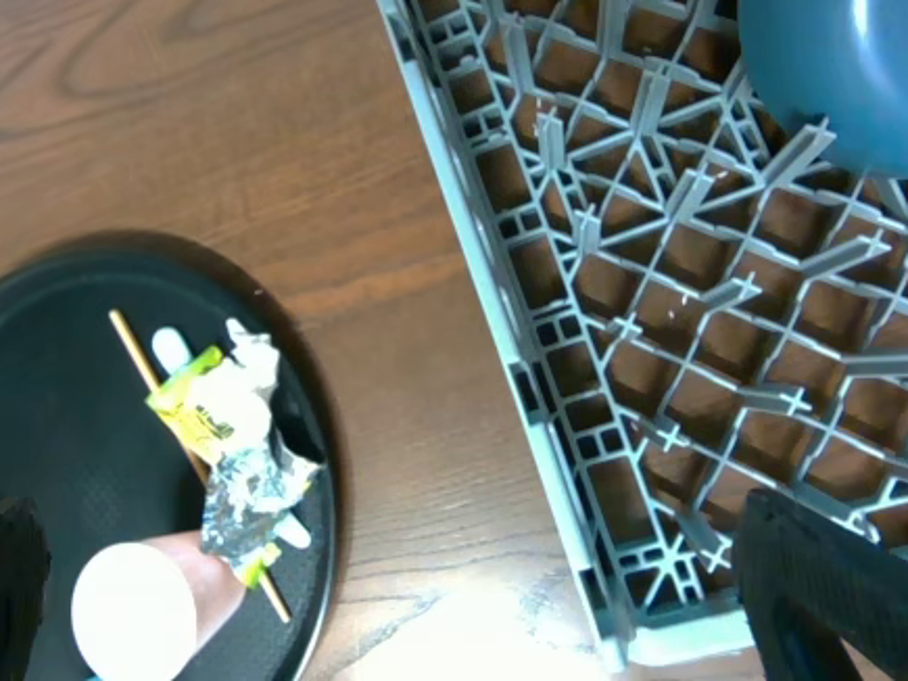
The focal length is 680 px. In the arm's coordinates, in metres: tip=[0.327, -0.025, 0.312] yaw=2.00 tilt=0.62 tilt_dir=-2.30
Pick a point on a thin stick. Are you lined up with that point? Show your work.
Thin stick: pixel (115, 316)
Spot straight below the gripper: (524, 443)
Gap right in the picture ~ -0.289 m
Gap up in the picture ~ 0.072 m
Picture right, in the arm's axes = (cos(yaw), sin(yaw)) = (cos(2.00), sin(2.00)) = (-0.416, 0.909)
Picture up, in the arm's axes = (-sin(yaw), cos(yaw)) = (-0.909, -0.416)
Move = gap right * picture right + gap up * picture up = -0.289 * (-0.416, 0.909) + 0.072 * (-0.909, -0.416) = (0.055, -0.293) m
Goal = tip + move = (0.327, -0.025) + (0.055, -0.293) = (0.382, -0.318) m
Distance to move = sqrt(0.055**2 + (-0.293)**2) = 0.298 m
Lined up (within 0.02 m)? 0.298 >= 0.02, so no
